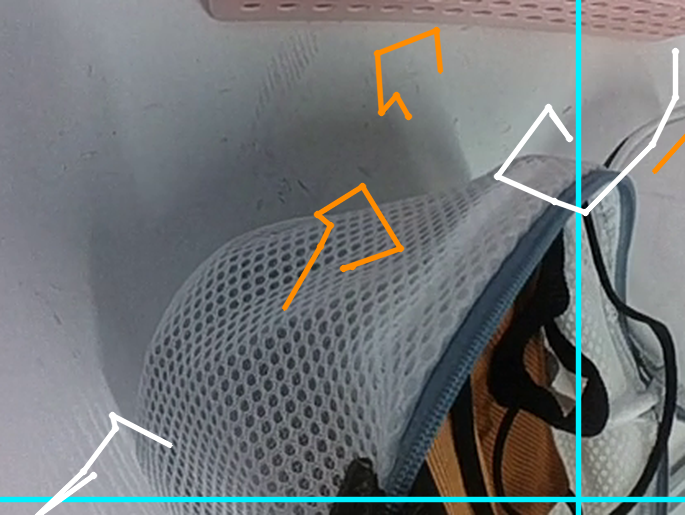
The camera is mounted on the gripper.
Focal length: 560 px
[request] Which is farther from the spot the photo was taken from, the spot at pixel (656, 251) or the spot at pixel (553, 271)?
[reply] The spot at pixel (656, 251)
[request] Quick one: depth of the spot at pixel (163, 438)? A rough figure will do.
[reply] 14 cm
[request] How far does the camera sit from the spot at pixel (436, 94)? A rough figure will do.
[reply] 25 cm
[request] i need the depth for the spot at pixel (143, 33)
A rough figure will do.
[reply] 21 cm
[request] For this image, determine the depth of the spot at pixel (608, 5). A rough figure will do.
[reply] 21 cm
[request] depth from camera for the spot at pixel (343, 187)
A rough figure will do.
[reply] 24 cm
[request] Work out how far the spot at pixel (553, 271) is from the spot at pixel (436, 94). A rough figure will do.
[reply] 12 cm
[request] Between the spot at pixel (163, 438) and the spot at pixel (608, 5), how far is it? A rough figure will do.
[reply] 24 cm
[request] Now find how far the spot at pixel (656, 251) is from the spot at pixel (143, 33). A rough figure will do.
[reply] 23 cm
